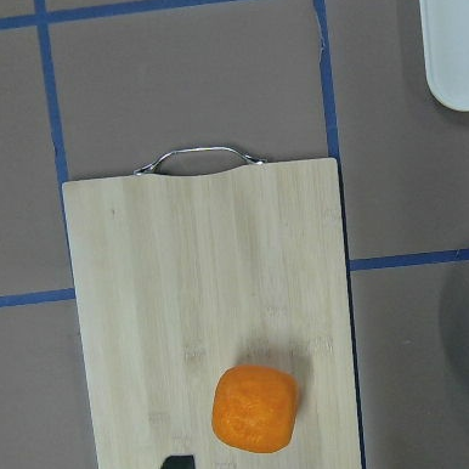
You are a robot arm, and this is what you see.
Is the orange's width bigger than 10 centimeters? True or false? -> False.
